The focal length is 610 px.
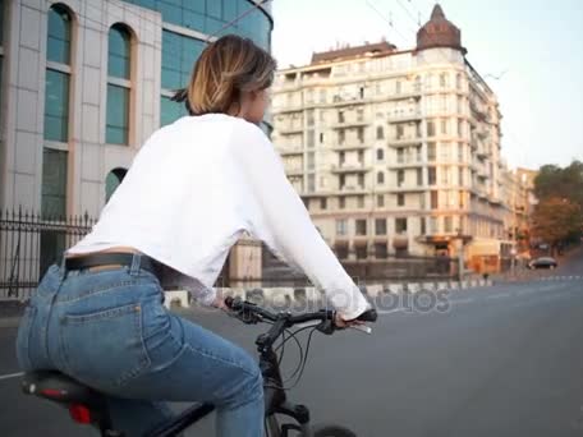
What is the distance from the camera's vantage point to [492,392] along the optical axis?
537 centimetres

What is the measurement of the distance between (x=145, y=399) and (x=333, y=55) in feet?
258

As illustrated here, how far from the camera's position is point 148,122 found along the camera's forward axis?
79.1 ft

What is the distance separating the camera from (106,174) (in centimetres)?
2233

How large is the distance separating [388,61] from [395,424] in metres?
68.3

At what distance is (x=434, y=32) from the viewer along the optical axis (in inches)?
2645

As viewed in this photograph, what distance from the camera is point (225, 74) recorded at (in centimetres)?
189

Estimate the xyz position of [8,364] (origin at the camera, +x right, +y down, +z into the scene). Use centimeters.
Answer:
(-323, 167, 721)

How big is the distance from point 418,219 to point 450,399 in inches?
2541

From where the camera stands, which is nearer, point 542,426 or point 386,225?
point 542,426

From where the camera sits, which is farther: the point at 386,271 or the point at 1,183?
the point at 386,271

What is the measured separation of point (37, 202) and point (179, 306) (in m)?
6.02

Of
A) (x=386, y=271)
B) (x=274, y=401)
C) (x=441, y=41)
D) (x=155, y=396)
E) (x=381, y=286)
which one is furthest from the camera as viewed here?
(x=441, y=41)

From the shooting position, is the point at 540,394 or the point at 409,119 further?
the point at 409,119

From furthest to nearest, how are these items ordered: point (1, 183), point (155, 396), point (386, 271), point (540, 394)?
point (386, 271)
point (1, 183)
point (540, 394)
point (155, 396)

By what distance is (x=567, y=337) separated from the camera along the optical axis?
9580 mm

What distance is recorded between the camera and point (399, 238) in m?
68.9

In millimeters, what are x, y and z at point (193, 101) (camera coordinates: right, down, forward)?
(-304, -365, 1938)

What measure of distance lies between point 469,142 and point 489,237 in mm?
13726

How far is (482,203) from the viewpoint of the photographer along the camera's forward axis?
74.9 m

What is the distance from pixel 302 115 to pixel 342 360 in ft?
227

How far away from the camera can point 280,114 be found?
76.2 metres

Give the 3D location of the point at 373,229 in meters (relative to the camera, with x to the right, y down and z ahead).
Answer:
(9.53, 1.25, 70.52)
